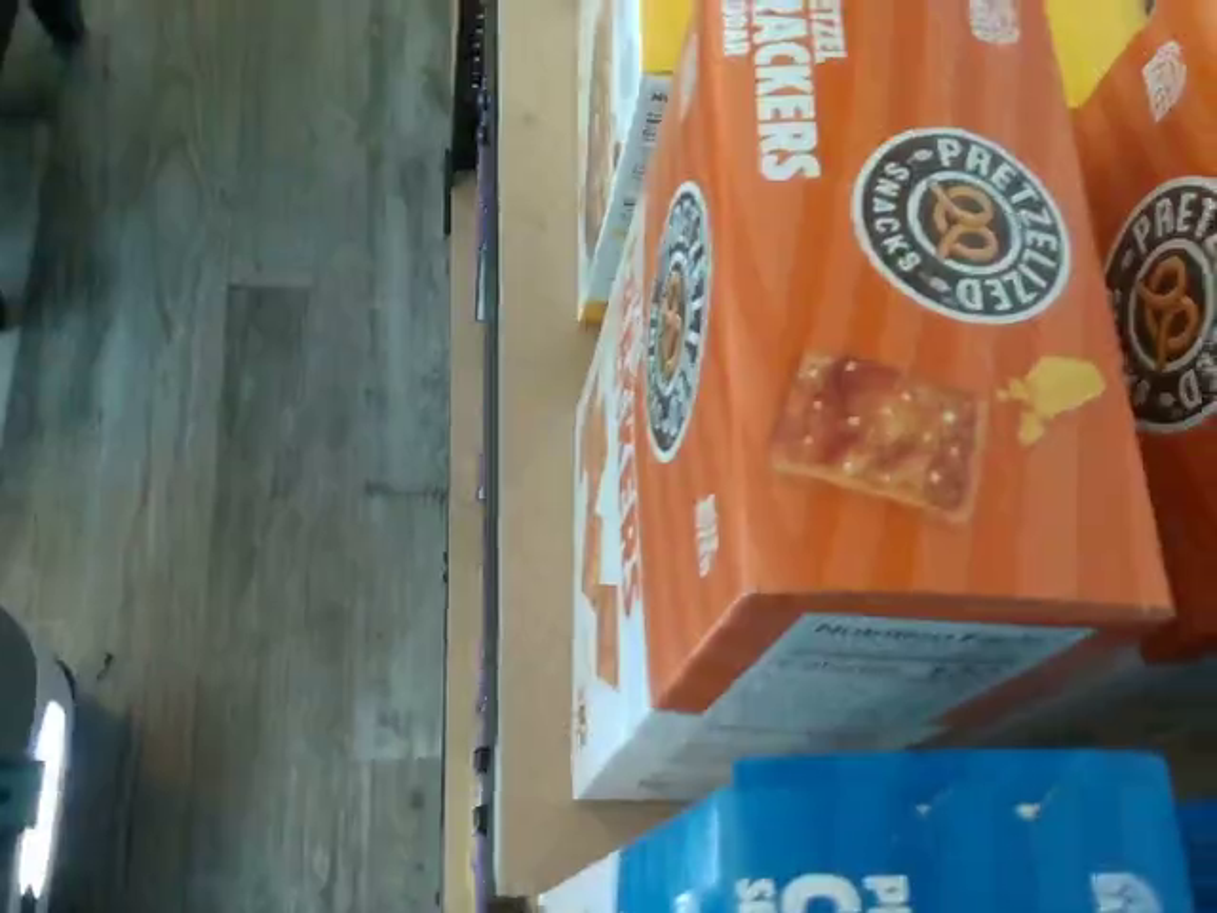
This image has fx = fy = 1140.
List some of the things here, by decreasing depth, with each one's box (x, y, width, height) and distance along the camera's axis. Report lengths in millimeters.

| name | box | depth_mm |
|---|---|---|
| yellow and white box | [578, 0, 114, 323] | 329 |
| orange cracker box | [1074, 0, 143, 658] | 267 |
| orange cracker box | [572, 0, 599, 799] | 181 |
| blue snack box | [540, 751, 652, 162] | 156 |

